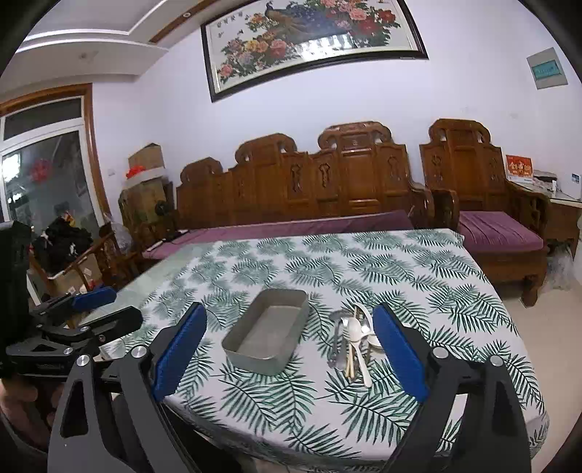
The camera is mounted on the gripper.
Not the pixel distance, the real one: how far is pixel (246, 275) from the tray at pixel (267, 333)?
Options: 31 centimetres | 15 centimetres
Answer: 31 centimetres
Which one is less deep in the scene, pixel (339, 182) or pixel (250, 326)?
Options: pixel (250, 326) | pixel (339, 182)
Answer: pixel (250, 326)
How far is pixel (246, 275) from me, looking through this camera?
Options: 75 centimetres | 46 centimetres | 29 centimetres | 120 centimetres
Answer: 75 centimetres
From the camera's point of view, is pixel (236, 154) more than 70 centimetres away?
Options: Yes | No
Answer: Yes
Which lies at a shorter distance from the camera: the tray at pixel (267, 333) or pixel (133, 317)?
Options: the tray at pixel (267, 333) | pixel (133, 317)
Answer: pixel (133, 317)
